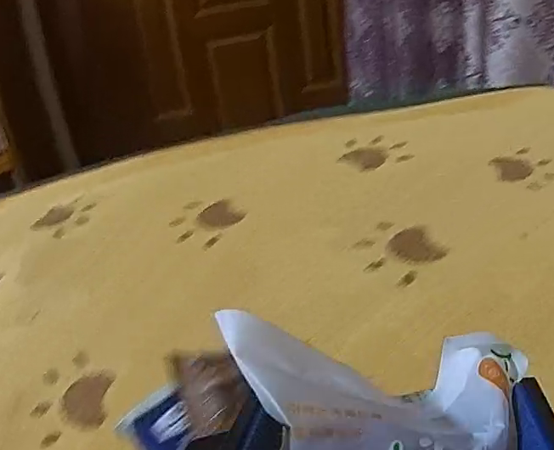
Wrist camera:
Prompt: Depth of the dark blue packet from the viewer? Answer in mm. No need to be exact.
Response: Depth: 265 mm.

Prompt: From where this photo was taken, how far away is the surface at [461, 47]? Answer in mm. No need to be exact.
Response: Looks like 943 mm.

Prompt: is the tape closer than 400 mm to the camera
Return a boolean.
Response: I can't see the tape here.

